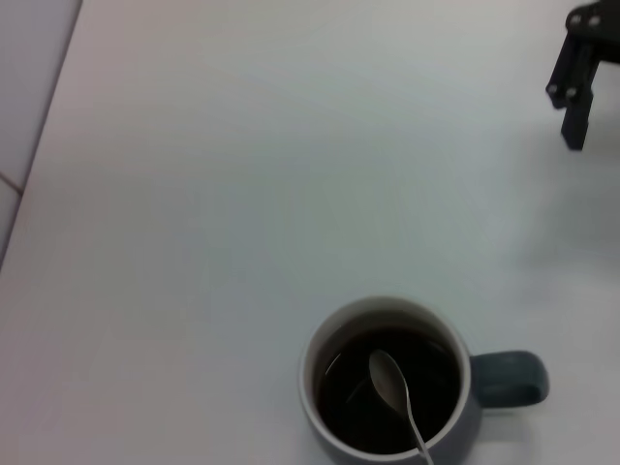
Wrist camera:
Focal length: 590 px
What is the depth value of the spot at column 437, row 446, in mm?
approx. 271 millimeters
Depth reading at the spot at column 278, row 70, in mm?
approx. 494 millimeters
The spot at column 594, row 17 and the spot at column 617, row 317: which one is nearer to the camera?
the spot at column 594, row 17
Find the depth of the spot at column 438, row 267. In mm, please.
approx. 381 millimeters
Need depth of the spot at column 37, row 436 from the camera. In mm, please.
approx. 397 millimeters
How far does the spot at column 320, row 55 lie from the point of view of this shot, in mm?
approx. 491 millimeters
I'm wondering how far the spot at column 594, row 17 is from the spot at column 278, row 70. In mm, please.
approx. 263 millimeters
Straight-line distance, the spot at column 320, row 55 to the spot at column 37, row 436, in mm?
approx. 354 millimeters
